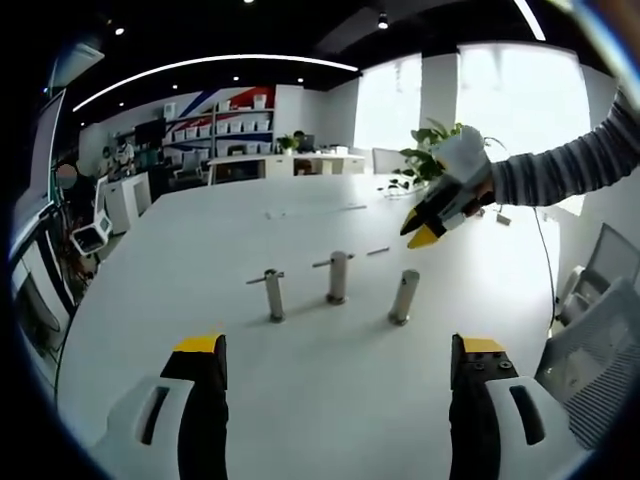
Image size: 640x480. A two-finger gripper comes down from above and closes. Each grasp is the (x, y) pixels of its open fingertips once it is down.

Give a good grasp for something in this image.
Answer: [[382, 295], [426, 297]]

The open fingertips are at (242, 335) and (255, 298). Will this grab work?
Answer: No

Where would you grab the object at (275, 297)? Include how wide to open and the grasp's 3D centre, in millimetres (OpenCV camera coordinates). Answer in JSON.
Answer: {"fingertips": [[257, 282], [295, 309]], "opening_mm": 62, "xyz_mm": [-62, 54, 215]}

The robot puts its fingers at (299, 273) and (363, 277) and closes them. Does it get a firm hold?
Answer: Yes

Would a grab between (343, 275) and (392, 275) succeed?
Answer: No

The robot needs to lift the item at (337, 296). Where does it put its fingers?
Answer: [[303, 274], [359, 279]]

